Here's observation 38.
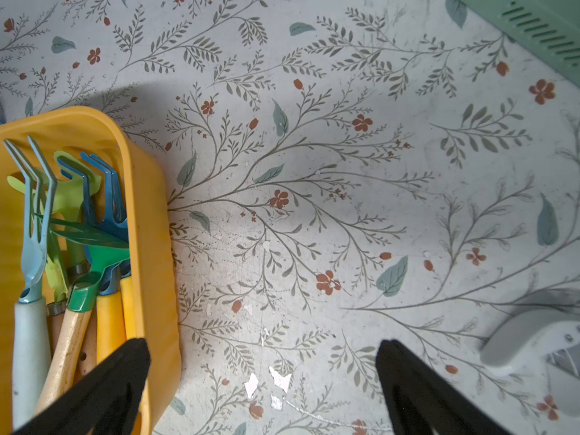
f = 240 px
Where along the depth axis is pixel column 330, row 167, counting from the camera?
8.5 inches

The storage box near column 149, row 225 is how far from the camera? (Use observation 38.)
7.1 inches

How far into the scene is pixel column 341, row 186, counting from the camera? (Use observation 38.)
8.4 inches

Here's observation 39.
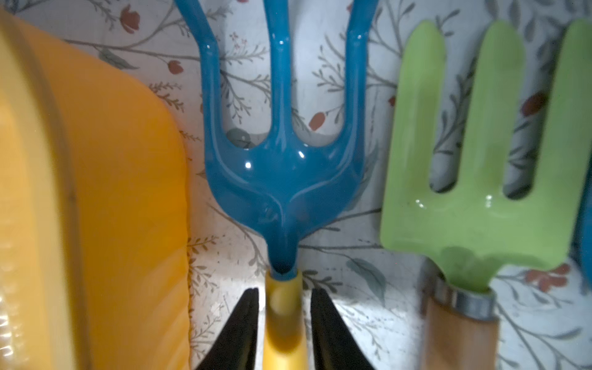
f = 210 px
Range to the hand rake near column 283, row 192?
3.7 inches

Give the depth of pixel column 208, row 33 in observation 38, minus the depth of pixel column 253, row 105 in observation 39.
5.2 inches

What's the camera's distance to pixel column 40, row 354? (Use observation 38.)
7.2 inches

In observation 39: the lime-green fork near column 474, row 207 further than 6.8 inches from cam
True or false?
false

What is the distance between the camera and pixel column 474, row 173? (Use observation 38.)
8.1 inches

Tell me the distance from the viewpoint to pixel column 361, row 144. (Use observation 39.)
3.6 inches

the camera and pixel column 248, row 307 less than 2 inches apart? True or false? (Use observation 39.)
false

